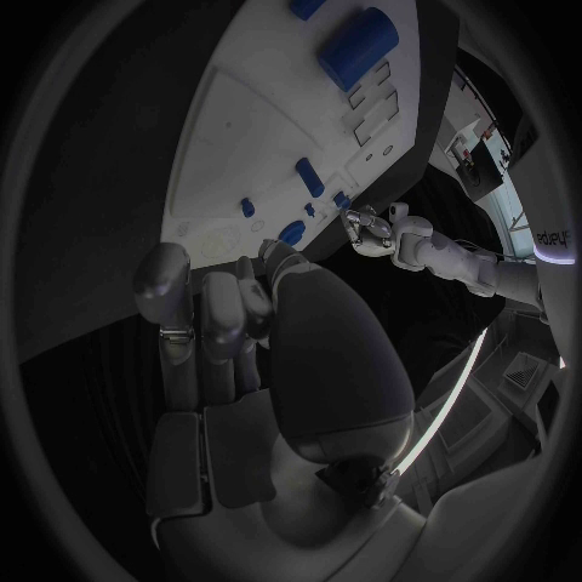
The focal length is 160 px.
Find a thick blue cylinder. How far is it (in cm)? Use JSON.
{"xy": [306, 170], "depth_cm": 15.8}
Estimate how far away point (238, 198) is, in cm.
15.9
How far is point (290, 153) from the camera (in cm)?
14.5
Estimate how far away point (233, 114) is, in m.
0.09
